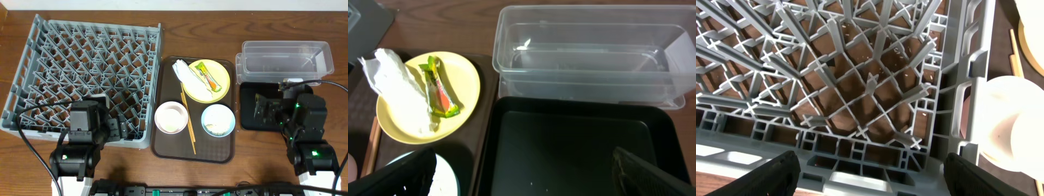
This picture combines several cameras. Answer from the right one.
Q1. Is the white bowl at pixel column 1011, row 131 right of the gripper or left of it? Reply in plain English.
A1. To center on the white bowl at pixel column 1011, row 131, the arm must translate right.

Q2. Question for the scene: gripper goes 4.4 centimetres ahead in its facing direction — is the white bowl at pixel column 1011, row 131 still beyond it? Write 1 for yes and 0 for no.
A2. 1

